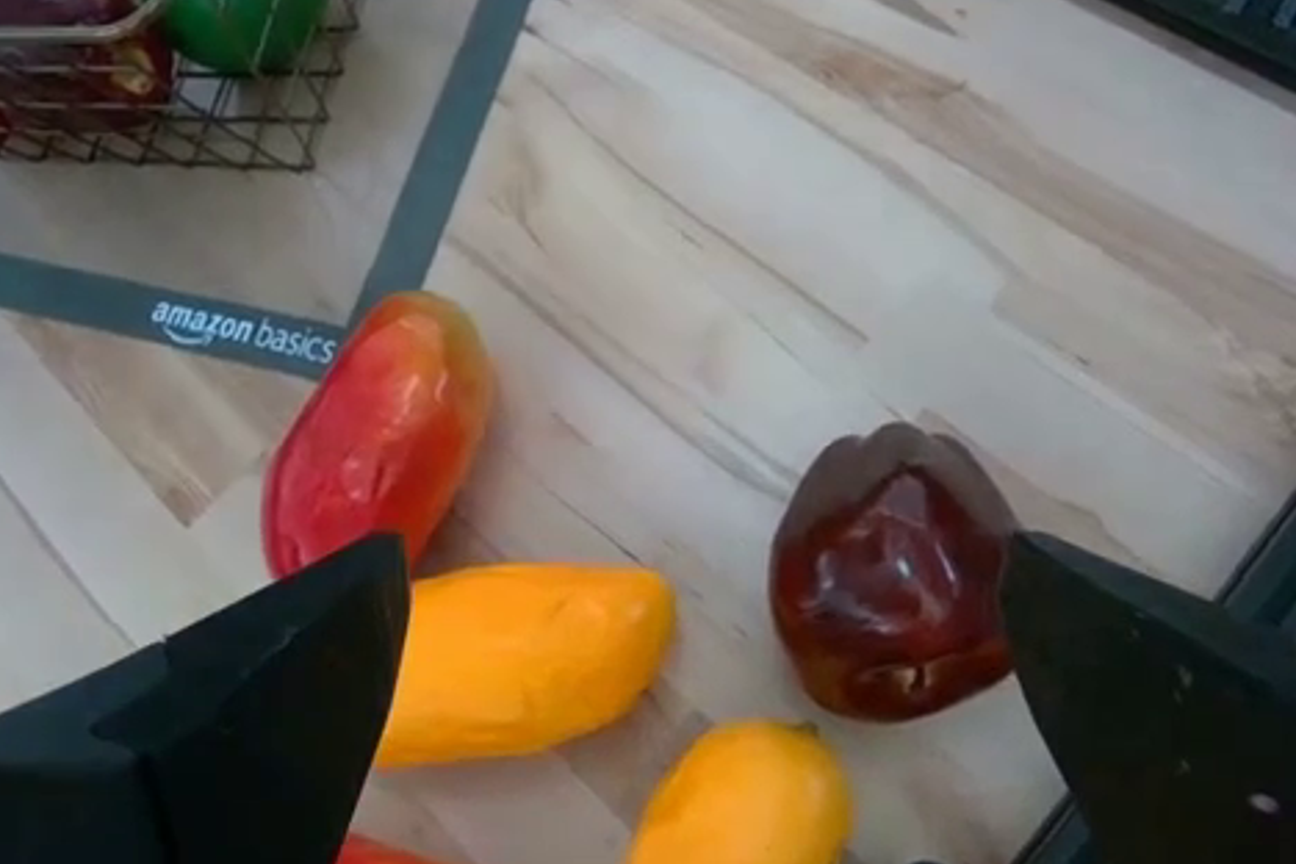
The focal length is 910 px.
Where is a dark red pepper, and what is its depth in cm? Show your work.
Position in the image: (895, 527)
Opposite edges: (886, 721), (897, 425)
Size in the image = √((897 - 886)² + (721 - 425)²) = 296 px
True size ≈ 8.5 cm
Depth = focal length × true size / size in the image = 910 × 8.5 / 296 = 26.1 cm
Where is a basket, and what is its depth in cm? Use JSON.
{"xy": [1, 78], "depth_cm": 38.9}
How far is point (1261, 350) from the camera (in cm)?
30.6
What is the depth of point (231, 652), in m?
0.072
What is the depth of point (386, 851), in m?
0.281
